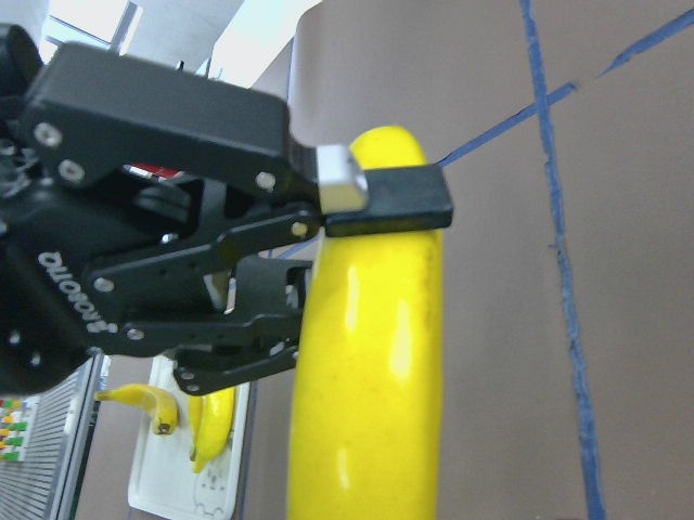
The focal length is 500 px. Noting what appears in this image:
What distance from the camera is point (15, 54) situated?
14.9 cm

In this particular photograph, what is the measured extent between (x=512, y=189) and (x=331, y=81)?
367 millimetres

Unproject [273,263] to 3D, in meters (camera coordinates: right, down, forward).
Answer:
(-0.030, 0.002, 0.204)

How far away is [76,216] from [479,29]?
39.4 cm

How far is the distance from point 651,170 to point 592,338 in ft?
0.328

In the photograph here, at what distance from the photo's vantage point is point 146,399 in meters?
0.797

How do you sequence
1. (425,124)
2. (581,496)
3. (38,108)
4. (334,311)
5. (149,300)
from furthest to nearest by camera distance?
(425,124)
(581,496)
(149,300)
(334,311)
(38,108)

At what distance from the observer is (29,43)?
0.157m

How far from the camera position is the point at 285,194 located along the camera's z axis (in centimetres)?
14.0

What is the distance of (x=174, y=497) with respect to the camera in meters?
0.692

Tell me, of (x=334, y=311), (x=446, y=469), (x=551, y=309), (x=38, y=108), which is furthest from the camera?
(x=446, y=469)

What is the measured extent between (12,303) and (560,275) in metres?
0.281

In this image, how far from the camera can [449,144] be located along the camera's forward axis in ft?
1.395

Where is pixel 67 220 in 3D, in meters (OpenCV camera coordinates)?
(-0.081, -0.011, 0.145)

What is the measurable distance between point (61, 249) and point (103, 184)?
25 mm

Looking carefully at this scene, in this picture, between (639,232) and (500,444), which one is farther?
(500,444)

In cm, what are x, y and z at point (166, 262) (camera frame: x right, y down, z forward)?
(-5.4, 0.1, 15.0)

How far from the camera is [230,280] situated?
0.609ft

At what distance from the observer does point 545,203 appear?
0.332m

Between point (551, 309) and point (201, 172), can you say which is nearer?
point (201, 172)

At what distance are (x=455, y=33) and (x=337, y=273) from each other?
1.284 feet

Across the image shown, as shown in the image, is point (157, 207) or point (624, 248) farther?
point (624, 248)

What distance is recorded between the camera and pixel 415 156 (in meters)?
0.172
